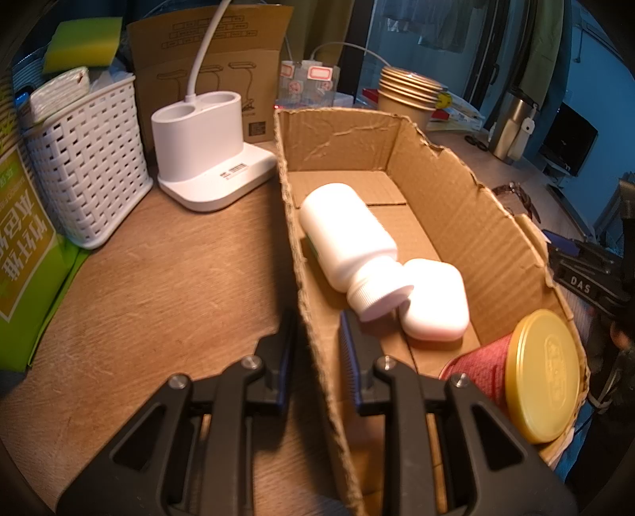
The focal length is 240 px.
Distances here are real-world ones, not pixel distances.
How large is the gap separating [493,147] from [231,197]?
0.518 metres

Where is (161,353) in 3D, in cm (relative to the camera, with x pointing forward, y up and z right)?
(10.7, -5.4, -8.4)

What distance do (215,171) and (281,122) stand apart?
7.2 cm

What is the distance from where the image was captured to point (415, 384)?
64mm

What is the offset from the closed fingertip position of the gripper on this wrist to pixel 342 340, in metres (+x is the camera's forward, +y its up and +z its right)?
(-0.020, -0.005, 0.013)

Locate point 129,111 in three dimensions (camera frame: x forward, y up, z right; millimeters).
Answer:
(125, 116, -149)

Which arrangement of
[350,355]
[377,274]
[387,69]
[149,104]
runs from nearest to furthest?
[350,355] < [377,274] < [149,104] < [387,69]

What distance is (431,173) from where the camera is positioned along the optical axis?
17.2 cm

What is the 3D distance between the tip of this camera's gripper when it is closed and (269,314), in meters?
0.025

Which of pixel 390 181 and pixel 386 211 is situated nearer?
pixel 386 211

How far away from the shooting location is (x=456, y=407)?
0.053 m

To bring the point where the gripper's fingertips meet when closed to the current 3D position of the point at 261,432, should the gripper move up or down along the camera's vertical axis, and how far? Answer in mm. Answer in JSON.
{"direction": "down", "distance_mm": 50}

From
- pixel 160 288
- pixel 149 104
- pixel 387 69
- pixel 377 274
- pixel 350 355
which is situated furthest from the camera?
pixel 387 69

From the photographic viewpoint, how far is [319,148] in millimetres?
208

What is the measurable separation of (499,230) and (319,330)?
123 mm

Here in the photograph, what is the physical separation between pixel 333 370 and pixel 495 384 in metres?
0.079

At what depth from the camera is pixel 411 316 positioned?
120mm

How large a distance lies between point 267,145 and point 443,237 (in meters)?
0.214

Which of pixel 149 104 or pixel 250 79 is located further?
pixel 250 79

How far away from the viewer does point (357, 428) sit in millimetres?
96

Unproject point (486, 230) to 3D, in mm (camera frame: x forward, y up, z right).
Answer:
(126, 17, 109)

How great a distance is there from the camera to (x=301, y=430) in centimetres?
9.6

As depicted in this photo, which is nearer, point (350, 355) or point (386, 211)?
point (350, 355)

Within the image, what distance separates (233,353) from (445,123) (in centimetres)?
55.6

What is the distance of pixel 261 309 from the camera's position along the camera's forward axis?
0.441ft

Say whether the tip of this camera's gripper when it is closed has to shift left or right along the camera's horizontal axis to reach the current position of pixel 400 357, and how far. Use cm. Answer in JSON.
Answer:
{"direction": "right", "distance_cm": 4.7}

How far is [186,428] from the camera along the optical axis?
5.2cm
